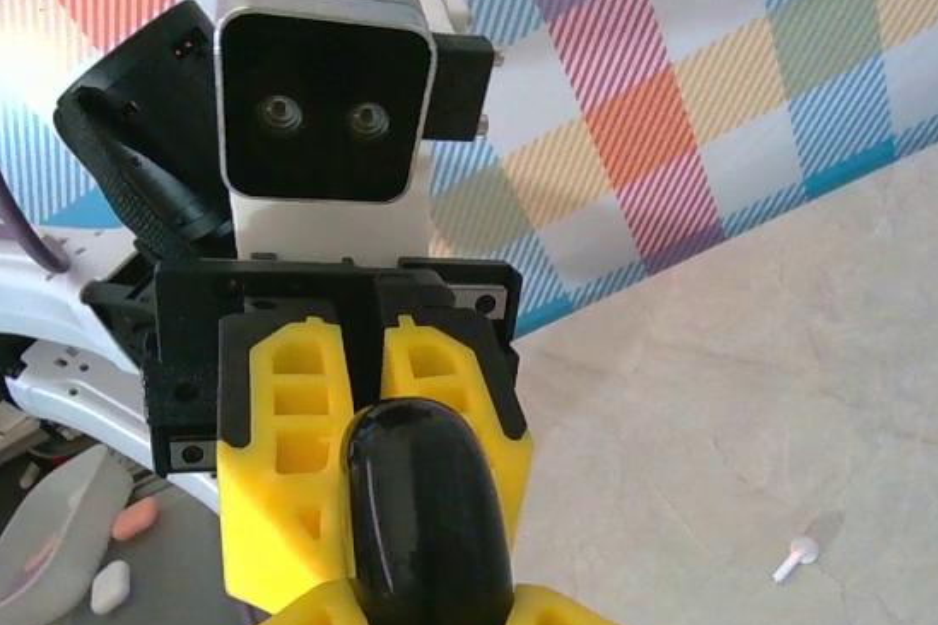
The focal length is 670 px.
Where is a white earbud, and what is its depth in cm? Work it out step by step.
Position in the image: (795, 555)
Endpoints: (777, 567), (816, 543)
Apparent size = sqrt((816 - 777)^2 + (567 - 543)^2) = 46 px
True size ≈ 2.7 cm
Distance = focal length * true size / apparent size = 670 * 2.7 / 46 = 39.3 cm
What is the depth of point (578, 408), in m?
0.588
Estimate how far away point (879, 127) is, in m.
0.651
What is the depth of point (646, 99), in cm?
62.4
